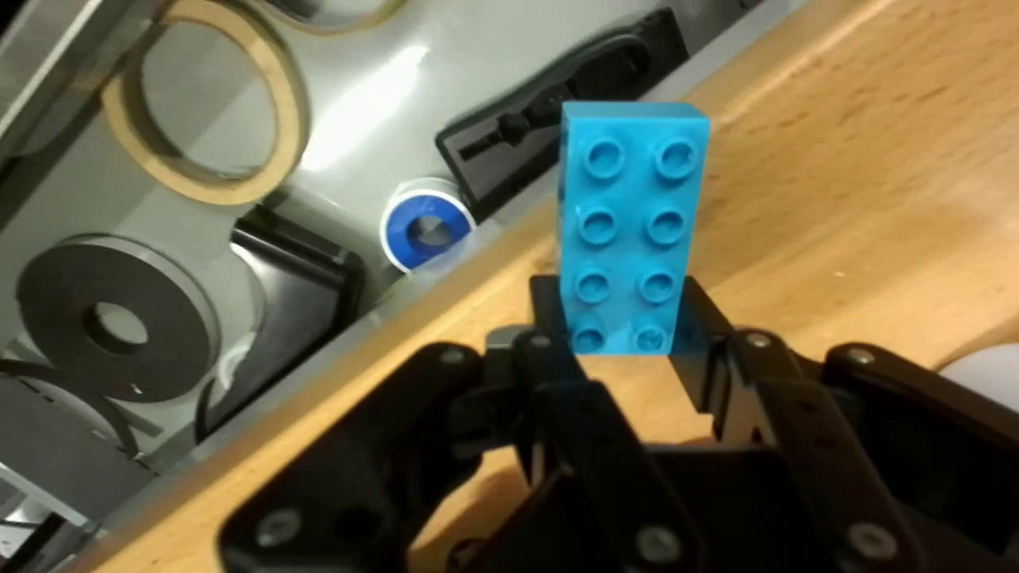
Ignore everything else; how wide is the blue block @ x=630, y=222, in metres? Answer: Approximately 0.033 m.
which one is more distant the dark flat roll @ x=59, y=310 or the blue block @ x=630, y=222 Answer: The dark flat roll sits farther back.
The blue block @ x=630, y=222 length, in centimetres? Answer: I'd say 6.6 cm.
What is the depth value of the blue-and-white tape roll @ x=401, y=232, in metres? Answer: 0.313 m.
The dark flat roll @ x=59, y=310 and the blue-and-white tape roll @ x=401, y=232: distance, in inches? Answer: 9.8 in or so.
